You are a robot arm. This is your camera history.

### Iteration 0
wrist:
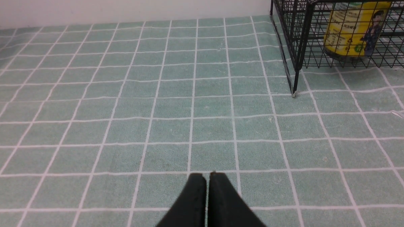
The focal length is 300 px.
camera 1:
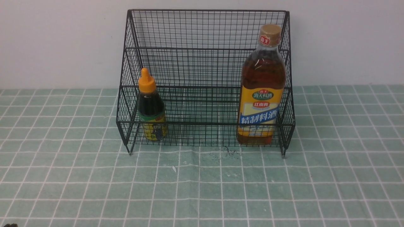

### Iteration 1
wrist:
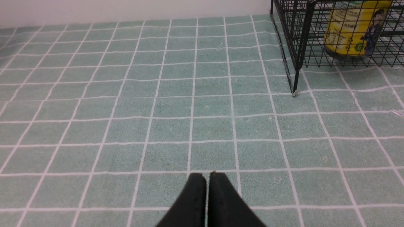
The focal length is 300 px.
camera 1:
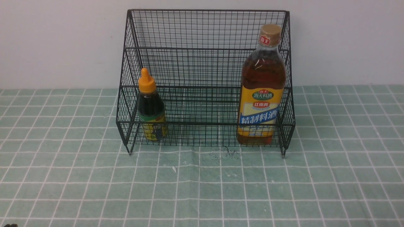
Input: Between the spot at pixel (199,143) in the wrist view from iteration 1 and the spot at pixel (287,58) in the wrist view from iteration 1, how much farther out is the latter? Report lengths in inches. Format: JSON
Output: {"result_in": 4.6}
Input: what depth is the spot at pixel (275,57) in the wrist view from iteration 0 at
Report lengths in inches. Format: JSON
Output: {"result_in": 17.8}
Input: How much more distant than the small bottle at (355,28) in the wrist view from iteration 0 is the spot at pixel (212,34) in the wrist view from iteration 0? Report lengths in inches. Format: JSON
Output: {"result_in": 5.7}
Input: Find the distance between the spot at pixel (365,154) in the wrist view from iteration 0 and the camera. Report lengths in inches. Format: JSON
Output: {"result_in": 12.0}
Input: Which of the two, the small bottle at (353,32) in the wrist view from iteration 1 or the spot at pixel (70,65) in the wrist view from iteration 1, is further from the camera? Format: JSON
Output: {"result": "spot at pixel (70,65) in the wrist view from iteration 1"}
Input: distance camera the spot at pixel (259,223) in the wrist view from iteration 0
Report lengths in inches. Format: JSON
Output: {"result_in": 3.1}
